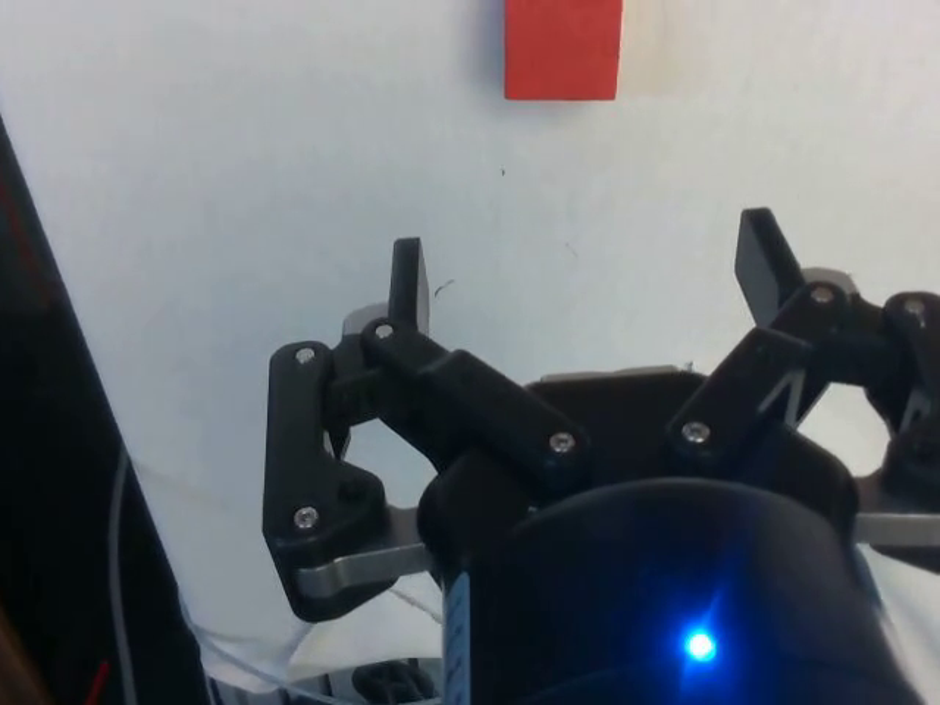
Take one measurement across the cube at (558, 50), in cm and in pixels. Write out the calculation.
Physical size ≈ 4.8 cm
Endpoints: (504, 50), (620, 50)
Size in pixels = 620 − 504 = 116 px
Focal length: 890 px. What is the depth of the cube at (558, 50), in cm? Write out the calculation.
Distance from the camera = focal length × physical size / size in pixels = 890 × 4.8 / 116 = 36.8 cm
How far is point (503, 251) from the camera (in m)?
0.499
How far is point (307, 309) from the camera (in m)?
0.538
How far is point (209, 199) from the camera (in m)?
0.498
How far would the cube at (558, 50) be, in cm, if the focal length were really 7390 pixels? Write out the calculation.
Distance from the camera = focal length × physical size / size in pixels = 7390 × 4.8 / 116 = 305.8 cm
